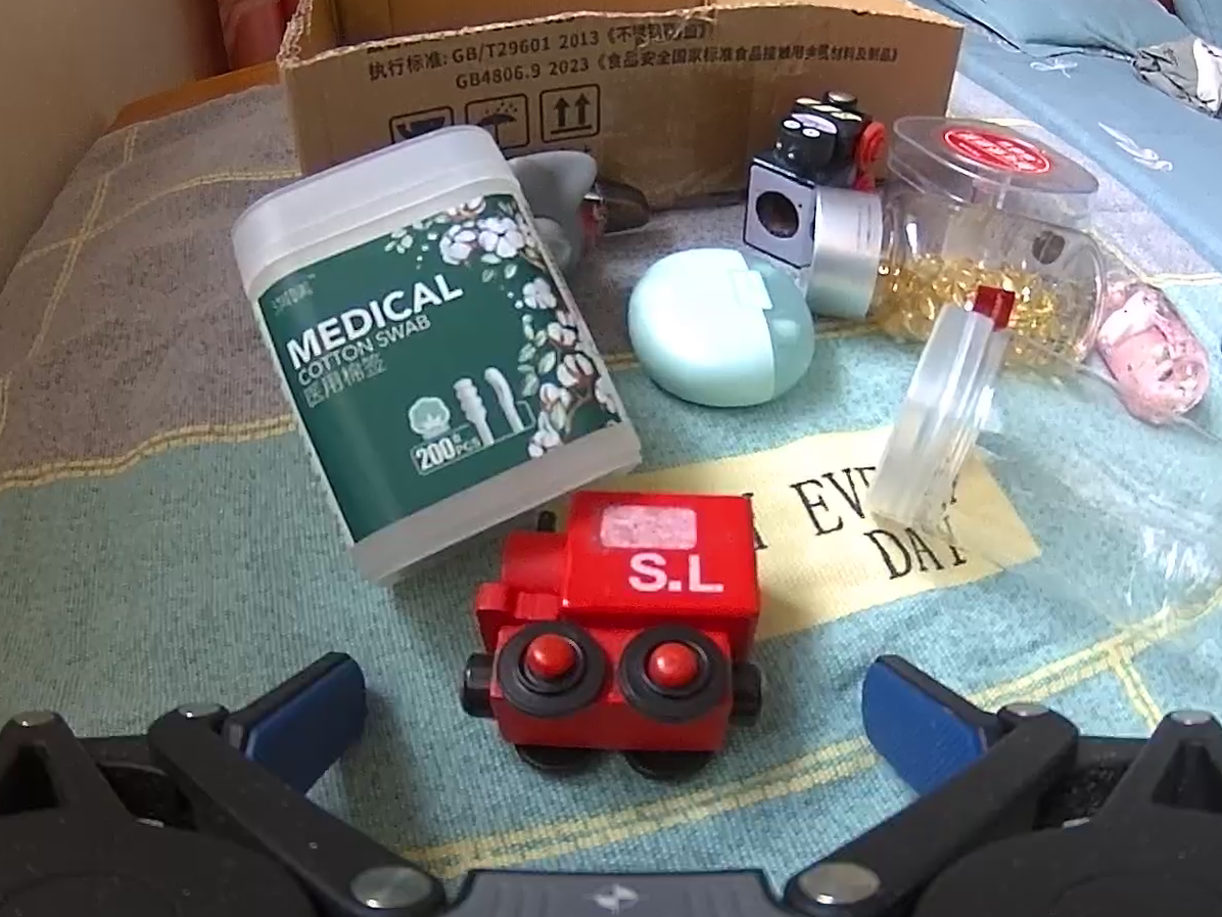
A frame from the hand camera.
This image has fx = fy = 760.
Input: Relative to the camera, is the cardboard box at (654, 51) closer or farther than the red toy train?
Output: farther
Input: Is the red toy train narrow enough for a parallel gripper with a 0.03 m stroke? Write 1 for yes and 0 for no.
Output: 0
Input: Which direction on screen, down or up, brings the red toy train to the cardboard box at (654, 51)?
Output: up
